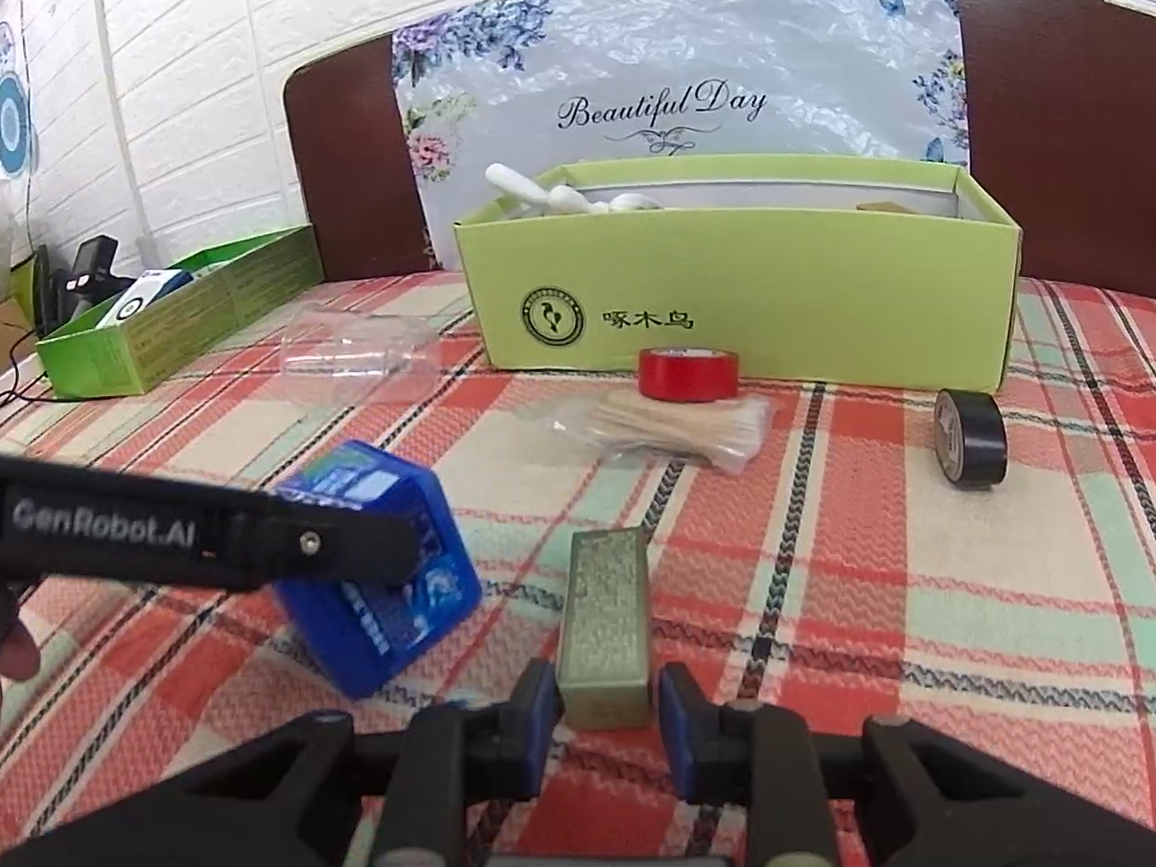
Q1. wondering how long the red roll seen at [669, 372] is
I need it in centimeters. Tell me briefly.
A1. close to 4.4 cm

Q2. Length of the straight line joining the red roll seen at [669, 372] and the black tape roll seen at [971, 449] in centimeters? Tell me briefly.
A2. Just about 13.1 cm.

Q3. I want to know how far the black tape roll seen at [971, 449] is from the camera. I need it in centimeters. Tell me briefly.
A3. That's 21.7 cm.

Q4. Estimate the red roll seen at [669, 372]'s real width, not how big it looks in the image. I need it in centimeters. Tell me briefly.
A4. About 2.4 cm across.

